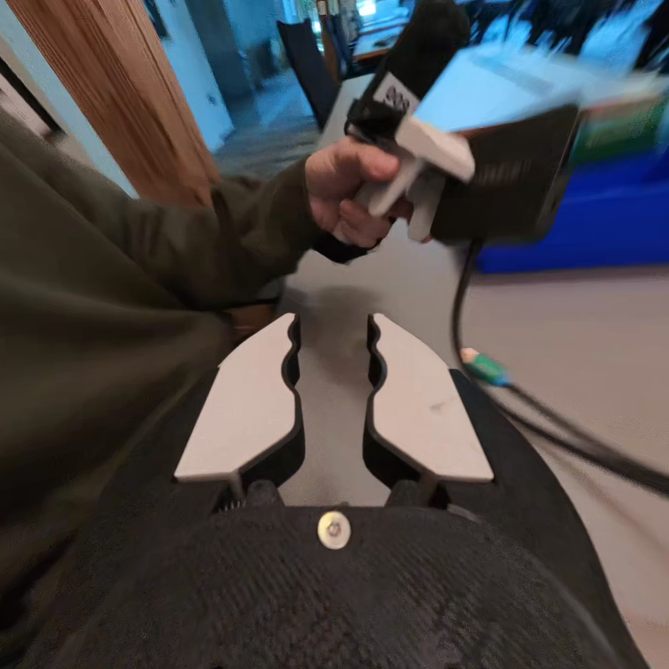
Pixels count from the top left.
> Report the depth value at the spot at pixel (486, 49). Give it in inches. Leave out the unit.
51.2
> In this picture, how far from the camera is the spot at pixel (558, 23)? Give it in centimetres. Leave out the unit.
311.8
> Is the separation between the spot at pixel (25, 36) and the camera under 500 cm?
Yes
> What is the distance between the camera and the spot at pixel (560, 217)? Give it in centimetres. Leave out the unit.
30.7
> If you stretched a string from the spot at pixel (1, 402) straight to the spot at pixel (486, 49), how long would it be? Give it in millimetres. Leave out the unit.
1992
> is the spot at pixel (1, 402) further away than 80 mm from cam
Yes
